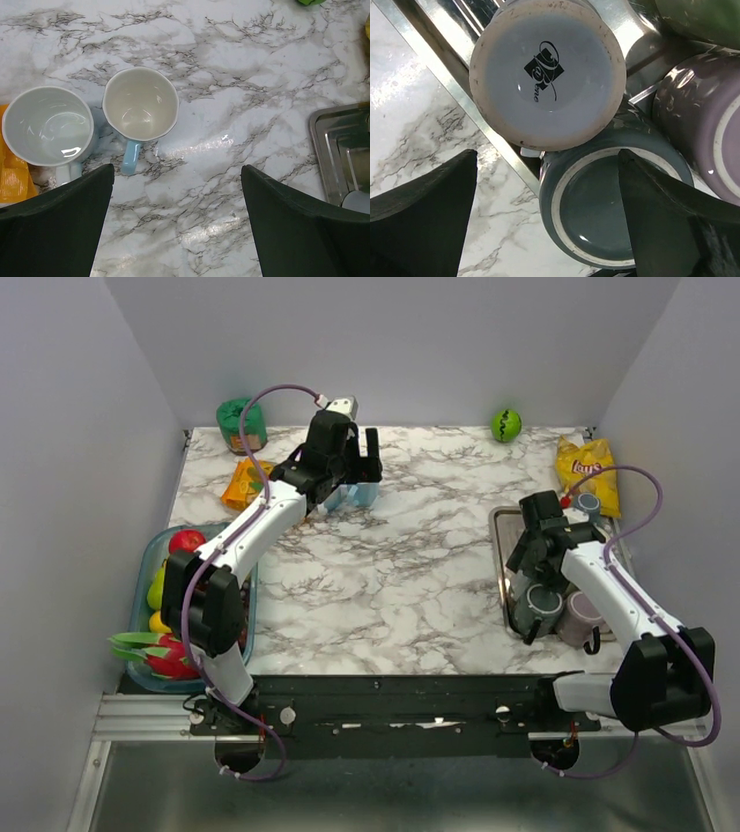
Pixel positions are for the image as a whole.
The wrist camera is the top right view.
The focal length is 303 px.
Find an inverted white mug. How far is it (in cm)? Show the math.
Pixel: (546, 68)
Edges: (493, 18), (603, 128)
Span in pixels = sqrt((603 - 493)^2 + (128 - 18)^2) = 156 px
Actual span ≈ 6.6 cm
Distance = focal length * actual span / span in pixels = 303 * 6.6 / 156 = 12.8 cm
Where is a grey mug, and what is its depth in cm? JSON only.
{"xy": [607, 208], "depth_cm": 16.0}
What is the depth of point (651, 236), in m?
0.097
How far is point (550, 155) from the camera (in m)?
0.169
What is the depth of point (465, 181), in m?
0.130
